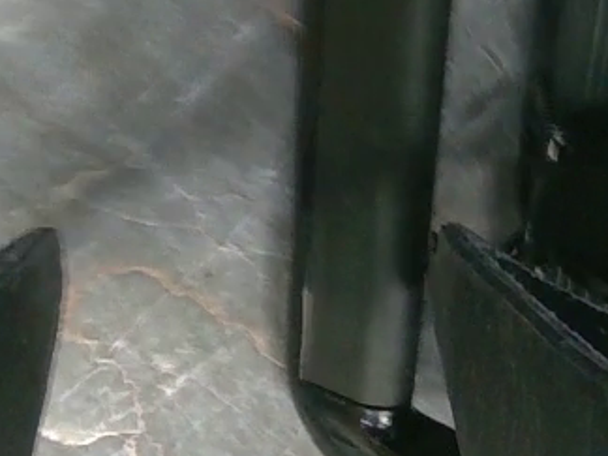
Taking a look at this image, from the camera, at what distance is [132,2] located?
14.0cm

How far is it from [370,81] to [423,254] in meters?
0.035

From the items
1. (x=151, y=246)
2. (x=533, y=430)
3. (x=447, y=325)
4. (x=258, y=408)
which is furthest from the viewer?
(x=258, y=408)

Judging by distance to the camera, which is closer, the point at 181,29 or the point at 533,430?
the point at 533,430

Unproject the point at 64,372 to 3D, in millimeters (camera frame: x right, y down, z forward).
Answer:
(-48, 29, 163)

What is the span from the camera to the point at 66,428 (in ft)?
0.550

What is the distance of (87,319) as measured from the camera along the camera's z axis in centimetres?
16.0

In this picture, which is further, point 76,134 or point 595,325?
point 76,134

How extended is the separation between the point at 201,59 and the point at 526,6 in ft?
0.229

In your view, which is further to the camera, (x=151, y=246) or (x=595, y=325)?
(x=151, y=246)

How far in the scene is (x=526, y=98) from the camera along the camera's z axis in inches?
6.99

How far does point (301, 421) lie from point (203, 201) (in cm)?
6.0

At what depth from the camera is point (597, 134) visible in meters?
0.137

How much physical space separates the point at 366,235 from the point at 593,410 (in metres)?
0.070

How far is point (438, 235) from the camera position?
0.143 metres

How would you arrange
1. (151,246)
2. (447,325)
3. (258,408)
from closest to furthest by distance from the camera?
(447,325), (151,246), (258,408)

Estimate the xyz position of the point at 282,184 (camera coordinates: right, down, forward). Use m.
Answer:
(-0.005, -0.009, 0.164)

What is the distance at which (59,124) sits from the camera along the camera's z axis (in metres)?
0.143

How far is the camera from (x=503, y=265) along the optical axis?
0.120 meters

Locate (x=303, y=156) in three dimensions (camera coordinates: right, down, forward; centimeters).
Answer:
(0.0, -1.5, 16.3)

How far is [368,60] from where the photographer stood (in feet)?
0.444

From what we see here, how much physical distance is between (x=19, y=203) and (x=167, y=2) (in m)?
0.046

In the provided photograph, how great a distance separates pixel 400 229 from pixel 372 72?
2.9 centimetres
